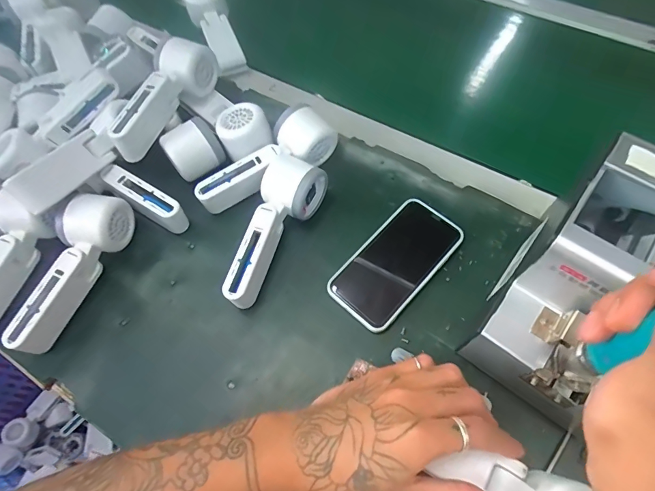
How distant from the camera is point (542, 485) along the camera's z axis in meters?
0.28

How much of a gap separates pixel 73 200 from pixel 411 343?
357 mm

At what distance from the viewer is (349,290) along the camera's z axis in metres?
0.40

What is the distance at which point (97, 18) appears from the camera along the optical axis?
0.54 m

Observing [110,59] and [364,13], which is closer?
[110,59]

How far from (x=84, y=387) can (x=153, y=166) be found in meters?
0.24

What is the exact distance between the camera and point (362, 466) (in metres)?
0.25

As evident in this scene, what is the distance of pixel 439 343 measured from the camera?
15.03 inches

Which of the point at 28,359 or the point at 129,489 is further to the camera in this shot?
the point at 28,359

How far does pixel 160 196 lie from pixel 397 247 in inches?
9.88

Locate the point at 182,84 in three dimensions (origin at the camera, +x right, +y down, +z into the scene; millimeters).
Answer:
(-168, -186, 463)

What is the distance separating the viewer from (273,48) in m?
0.57

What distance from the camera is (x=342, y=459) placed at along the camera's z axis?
0.26 metres

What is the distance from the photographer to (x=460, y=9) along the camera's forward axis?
601 millimetres

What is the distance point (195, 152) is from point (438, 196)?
10.79 inches

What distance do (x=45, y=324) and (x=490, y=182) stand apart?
18.68 inches

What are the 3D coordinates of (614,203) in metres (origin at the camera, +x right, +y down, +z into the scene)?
(0.223, -0.033, 0.311)

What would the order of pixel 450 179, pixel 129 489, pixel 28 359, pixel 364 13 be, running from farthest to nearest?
pixel 364 13
pixel 450 179
pixel 28 359
pixel 129 489

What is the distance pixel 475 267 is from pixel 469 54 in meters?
0.41

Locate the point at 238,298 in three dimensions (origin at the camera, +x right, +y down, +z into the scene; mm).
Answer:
(-83, 49, 372)

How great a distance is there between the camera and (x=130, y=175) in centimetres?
42.8

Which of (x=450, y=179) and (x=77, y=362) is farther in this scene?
(x=450, y=179)

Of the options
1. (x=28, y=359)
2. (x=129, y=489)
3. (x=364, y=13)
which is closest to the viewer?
(x=129, y=489)
